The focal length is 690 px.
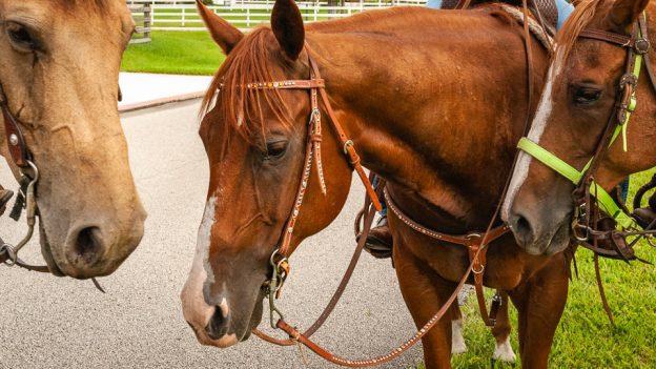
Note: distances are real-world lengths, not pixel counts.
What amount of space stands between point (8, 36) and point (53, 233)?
0.64m

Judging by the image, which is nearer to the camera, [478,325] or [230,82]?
[230,82]

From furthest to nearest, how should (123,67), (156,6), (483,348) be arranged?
(156,6) > (123,67) > (483,348)

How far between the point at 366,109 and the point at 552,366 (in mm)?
2435

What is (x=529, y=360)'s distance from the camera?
10.7 feet

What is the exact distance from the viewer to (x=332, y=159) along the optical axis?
2488 millimetres

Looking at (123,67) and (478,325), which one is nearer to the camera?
(478,325)

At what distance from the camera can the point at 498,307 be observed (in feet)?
13.9

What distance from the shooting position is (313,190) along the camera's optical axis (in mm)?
2473

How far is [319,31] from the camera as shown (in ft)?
8.79

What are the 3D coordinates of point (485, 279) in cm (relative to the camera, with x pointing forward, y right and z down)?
(313, 72, 43)

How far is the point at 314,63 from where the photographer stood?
2424mm

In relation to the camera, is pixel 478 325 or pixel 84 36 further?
pixel 478 325

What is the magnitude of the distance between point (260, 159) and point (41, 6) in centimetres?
85

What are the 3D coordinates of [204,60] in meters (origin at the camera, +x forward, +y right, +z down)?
(23.78, -4.27, -4.29)

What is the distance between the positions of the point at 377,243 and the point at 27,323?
259 centimetres

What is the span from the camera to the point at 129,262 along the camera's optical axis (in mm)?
6004

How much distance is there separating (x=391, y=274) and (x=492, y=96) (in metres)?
3.27

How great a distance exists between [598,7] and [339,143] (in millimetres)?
1229

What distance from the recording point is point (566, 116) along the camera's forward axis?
2688mm

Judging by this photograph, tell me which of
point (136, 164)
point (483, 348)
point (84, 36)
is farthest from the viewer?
point (136, 164)

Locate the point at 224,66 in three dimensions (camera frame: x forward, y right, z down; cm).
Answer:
(242, -36, -41)

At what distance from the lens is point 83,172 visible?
2.19m
